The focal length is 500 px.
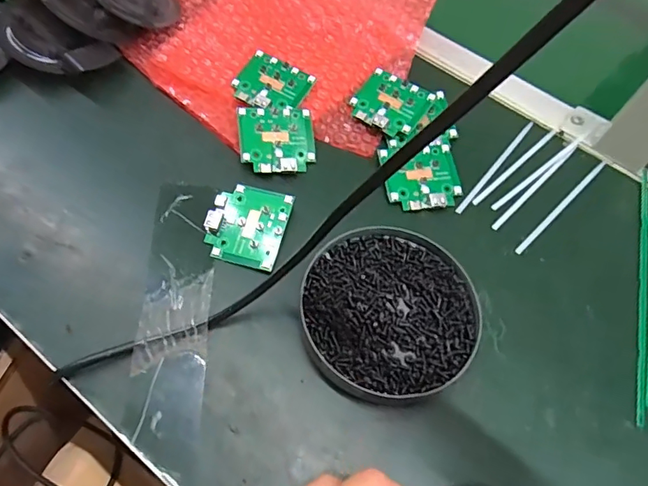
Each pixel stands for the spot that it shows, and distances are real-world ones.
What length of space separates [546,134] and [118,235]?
0.359m

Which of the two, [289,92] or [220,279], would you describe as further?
[289,92]

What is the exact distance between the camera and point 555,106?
0.461 m

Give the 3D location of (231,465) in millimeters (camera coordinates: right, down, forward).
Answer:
(-53, 127, 280)

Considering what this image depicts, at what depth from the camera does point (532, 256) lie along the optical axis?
1.224ft

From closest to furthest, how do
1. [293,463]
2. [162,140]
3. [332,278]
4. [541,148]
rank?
[293,463] < [332,278] < [162,140] < [541,148]

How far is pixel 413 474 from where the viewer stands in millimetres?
289

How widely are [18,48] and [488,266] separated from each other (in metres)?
0.401

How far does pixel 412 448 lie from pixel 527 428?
0.240 ft

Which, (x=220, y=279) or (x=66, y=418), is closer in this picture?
(x=220, y=279)

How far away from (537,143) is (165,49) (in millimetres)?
323

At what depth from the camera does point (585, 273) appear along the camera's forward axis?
37.2 centimetres

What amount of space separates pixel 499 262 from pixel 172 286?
0.231 metres

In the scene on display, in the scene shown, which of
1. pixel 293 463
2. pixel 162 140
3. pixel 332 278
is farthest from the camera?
pixel 162 140

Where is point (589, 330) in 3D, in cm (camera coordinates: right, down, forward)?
(18.1, 6.0, 35.0)

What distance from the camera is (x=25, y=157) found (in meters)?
0.369

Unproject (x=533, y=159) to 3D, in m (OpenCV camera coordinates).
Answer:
(0.172, -0.069, 0.420)

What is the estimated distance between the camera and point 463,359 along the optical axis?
0.306 meters

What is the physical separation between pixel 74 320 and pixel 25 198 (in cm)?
11.3

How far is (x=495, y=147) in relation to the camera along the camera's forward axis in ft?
1.381

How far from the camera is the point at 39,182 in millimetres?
358

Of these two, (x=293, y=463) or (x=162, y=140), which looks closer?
(x=293, y=463)

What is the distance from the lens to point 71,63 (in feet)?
1.241
